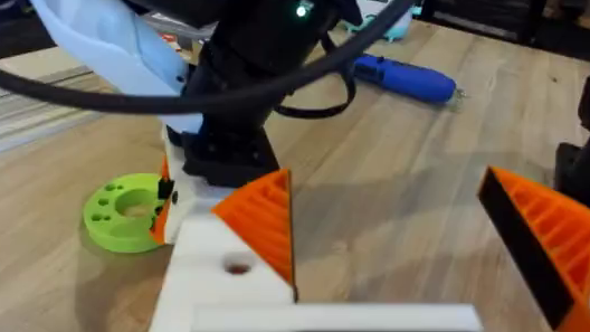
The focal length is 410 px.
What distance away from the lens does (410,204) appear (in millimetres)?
427

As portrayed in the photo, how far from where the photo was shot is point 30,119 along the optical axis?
46.3 cm

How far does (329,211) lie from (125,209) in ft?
0.635

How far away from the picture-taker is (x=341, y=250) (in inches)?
14.49

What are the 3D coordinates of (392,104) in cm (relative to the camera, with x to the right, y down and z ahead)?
(14.3, -9.0, 59.6)

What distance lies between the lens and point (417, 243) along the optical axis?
1.259 feet

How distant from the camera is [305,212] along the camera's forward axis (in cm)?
40.2

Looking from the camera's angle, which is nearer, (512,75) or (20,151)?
(20,151)

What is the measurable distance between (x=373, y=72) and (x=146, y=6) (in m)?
0.452

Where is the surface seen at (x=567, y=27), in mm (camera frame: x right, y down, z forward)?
(1076, -548, 1611)

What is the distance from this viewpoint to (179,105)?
0.452ft

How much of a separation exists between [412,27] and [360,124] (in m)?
0.454

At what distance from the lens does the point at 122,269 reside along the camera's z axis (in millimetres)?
331

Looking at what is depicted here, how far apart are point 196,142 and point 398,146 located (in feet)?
1.063

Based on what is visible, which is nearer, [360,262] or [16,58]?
[360,262]

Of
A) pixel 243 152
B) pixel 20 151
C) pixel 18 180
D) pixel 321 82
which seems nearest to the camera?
pixel 243 152

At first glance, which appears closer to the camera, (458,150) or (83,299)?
(83,299)

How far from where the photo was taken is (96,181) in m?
0.412

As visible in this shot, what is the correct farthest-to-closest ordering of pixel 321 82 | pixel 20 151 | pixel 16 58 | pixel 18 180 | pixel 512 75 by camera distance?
pixel 512 75
pixel 321 82
pixel 16 58
pixel 20 151
pixel 18 180

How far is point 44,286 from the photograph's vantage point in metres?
0.313

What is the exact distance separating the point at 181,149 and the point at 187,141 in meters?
0.017

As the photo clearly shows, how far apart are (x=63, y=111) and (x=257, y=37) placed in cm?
37.1

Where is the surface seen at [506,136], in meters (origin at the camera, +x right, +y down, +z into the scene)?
(0.287, -0.039, 0.552)
